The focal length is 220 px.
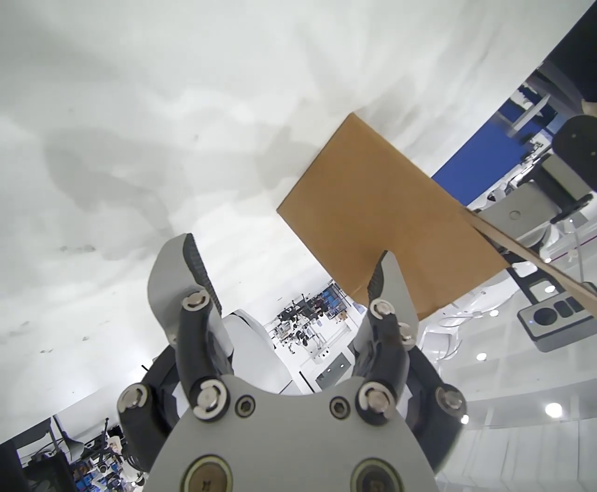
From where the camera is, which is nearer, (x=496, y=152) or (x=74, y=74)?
(x=74, y=74)

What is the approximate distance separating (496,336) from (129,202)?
321.19 inches

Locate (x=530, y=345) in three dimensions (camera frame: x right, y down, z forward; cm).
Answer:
(553.3, 217.1, 467.1)

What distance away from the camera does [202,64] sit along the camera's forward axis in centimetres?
6.4

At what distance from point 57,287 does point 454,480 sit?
7.394 metres

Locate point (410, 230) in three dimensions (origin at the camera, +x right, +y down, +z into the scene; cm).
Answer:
(6.8, -1.2, 12.5)

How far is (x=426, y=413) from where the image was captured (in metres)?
0.065

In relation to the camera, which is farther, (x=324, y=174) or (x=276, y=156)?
(x=324, y=174)

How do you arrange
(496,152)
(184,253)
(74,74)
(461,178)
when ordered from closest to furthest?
(74,74) → (184,253) → (496,152) → (461,178)

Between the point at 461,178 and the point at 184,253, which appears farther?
the point at 461,178

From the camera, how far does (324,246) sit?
0.155 m

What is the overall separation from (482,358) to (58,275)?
795.4cm

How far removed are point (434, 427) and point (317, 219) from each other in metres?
0.119

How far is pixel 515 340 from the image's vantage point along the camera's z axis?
5059 mm

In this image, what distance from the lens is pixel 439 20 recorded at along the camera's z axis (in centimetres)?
10.7

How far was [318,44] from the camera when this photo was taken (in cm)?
8.2

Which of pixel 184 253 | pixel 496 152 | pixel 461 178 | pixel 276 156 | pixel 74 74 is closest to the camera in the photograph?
pixel 74 74

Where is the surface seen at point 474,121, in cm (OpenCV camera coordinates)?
(28.4, -20.2, 32.4)

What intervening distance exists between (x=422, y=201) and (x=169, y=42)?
12.5 cm

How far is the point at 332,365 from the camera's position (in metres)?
7.590

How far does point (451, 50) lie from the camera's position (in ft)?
0.449

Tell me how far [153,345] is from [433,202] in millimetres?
282

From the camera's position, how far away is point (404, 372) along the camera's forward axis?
0.066 m
